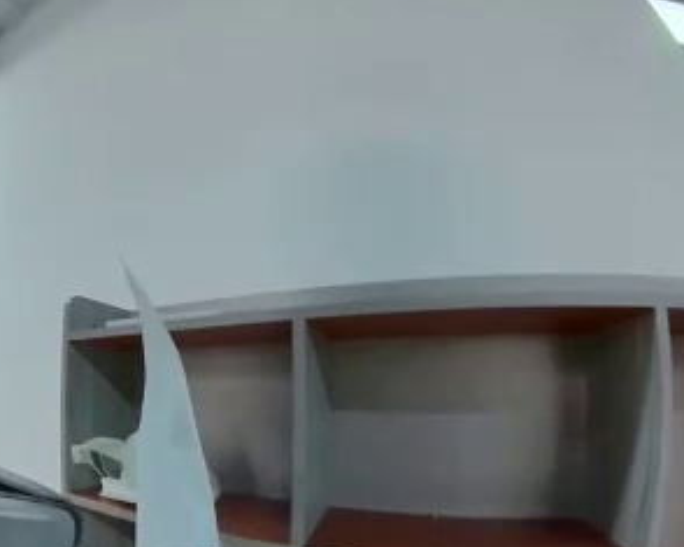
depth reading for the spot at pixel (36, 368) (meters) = 0.513
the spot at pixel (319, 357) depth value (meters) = 0.357
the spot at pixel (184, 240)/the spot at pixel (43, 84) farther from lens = spot at pixel (43, 84)
